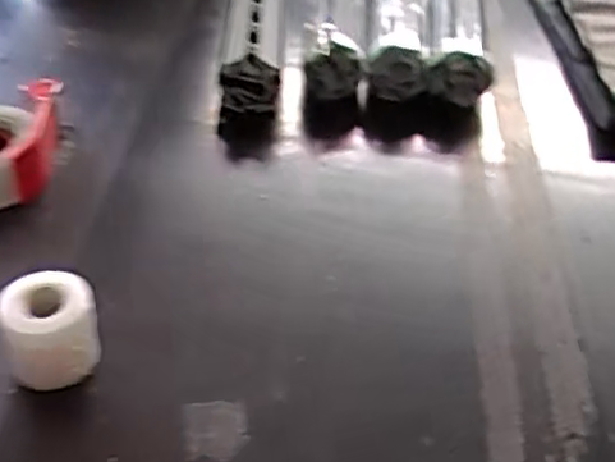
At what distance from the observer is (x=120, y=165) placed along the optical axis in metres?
0.92

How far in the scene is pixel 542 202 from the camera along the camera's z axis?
81.3 centimetres

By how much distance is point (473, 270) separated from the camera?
28.26 inches

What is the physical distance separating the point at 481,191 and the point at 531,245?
0.297ft

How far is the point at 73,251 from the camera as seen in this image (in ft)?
2.50

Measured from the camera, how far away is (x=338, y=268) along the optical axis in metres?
0.71

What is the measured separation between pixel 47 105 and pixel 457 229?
1.443 ft

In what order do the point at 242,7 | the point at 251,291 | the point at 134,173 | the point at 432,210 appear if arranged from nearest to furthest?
the point at 251,291 → the point at 432,210 → the point at 134,173 → the point at 242,7

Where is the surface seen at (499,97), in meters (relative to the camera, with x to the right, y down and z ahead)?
(0.235, -0.163, 0.954)

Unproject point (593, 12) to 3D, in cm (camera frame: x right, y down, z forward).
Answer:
(41.1, -31.4, 111.2)

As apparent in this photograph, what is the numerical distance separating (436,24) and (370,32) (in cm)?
10.1

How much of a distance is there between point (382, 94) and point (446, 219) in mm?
254

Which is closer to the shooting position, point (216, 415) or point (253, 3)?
point (216, 415)

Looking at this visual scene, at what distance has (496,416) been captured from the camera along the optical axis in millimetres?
607

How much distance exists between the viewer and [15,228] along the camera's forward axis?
76.6 cm

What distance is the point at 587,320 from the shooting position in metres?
0.67

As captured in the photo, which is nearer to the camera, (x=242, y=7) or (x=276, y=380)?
(x=276, y=380)

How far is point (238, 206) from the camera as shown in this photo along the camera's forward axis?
2.624 feet

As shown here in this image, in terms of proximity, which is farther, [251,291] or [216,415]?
[251,291]

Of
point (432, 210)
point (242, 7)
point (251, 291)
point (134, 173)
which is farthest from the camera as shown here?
point (242, 7)

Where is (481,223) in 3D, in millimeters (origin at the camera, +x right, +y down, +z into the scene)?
(170, -8, 764)

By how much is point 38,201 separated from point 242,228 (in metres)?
0.20

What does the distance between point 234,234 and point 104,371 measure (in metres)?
0.19
